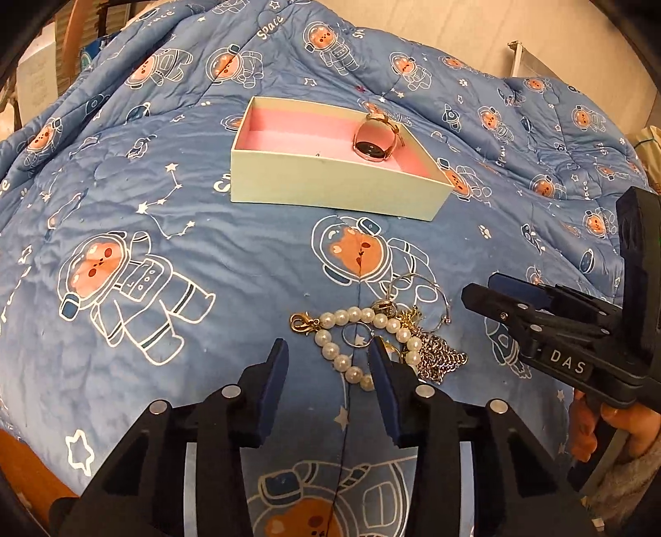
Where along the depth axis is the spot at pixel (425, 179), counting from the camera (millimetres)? Looks like 198 millimetres.
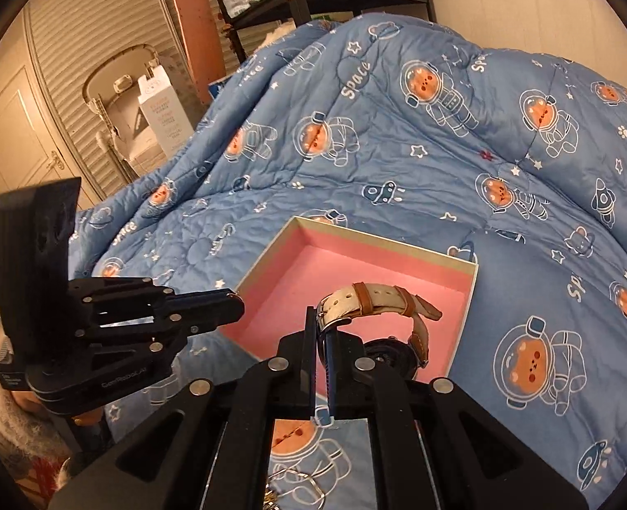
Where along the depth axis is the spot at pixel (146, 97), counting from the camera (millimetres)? Looks like 491 millimetres.
